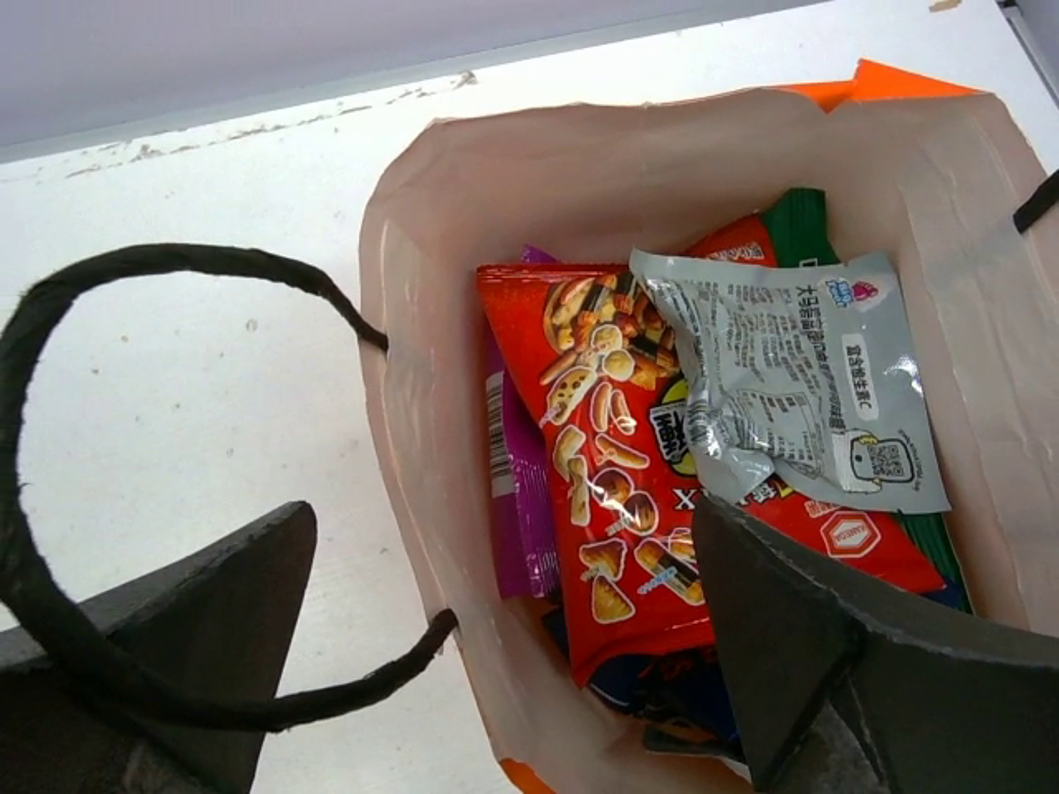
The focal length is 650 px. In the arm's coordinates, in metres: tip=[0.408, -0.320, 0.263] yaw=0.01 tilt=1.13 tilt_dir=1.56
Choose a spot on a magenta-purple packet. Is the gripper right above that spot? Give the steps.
Magenta-purple packet: pixel (520, 508)
Going straight down, the gripper lands at: (502, 534)
Offset right in the picture ≈ 0.006 m
Offset up in the picture ≈ 0.009 m
Picture right, in the arm's axes = (cos(yaw), sin(yaw)) = (cos(0.01), sin(0.01)) = (1.000, 0.010)
Picture up, in the arm's axes = (-sin(yaw), cos(yaw)) = (-0.010, 1.000)
Move = offset right × picture right + offset up × picture up = 0.006 × (1.000, 0.010) + 0.009 × (-0.010, 1.000) = (0.006, 0.009) m
Target = tip + move = (0.408, -0.320) + (0.006, 0.009) = (0.414, -0.311) m
Length of the move = √(0.006² + 0.009²) = 0.011 m
Lined up (within 0.02 m)? 0.011 < 0.02, so yes
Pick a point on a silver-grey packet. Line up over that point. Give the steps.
Silver-grey packet: pixel (800, 368)
Going straight down, the gripper lands at: (502, 534)
Offset right in the picture ≈ 0.092 m
Offset up in the picture ≈ 0.049 m
Picture right, in the arm's axes = (cos(yaw), sin(yaw)) = (cos(0.01), sin(0.01)) = (1.000, 0.010)
Picture up, in the arm's axes = (-sin(yaw), cos(yaw)) = (-0.010, 1.000)
Move = offset right × picture right + offset up × picture up = 0.092 × (1.000, 0.010) + 0.049 × (-0.010, 1.000) = (0.092, 0.050) m
Target = tip + move = (0.408, -0.320) + (0.092, 0.050) = (0.500, -0.270) m
Length of the move = √(0.092² + 0.050²) = 0.105 m
Lined up before moving (within 0.02 m)? 0.105 ≥ 0.02, so no
